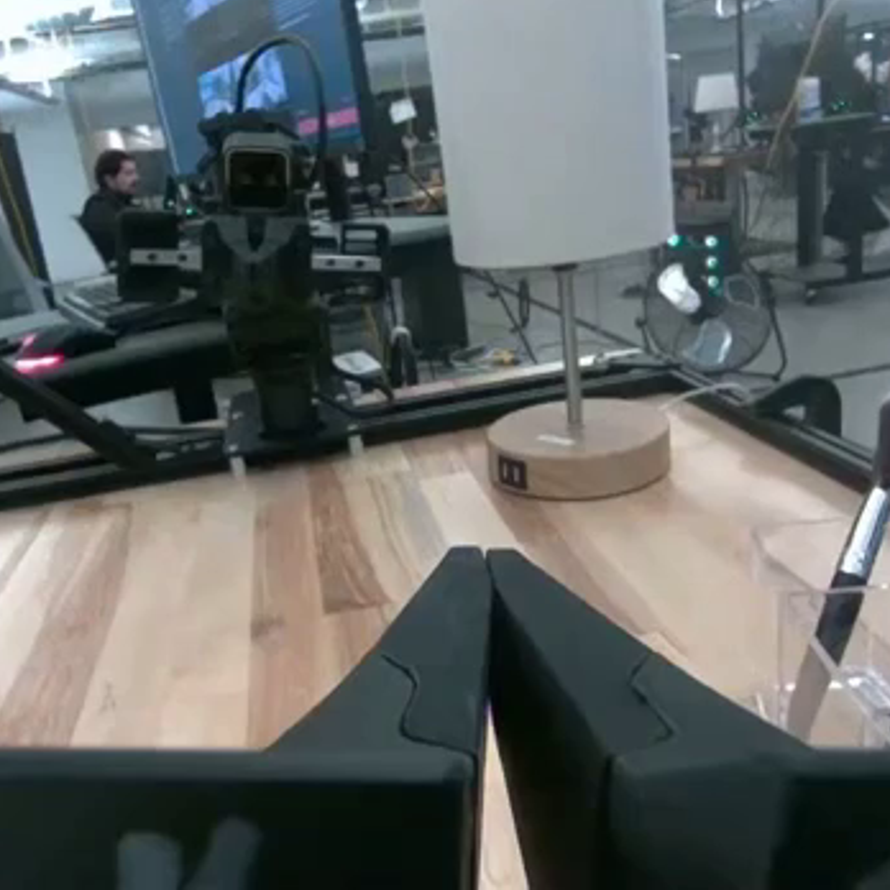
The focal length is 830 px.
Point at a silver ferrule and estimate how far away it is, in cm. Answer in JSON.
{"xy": [865, 540], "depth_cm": 33.6}
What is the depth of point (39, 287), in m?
3.28
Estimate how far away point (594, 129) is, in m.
0.52
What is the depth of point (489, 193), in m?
0.55
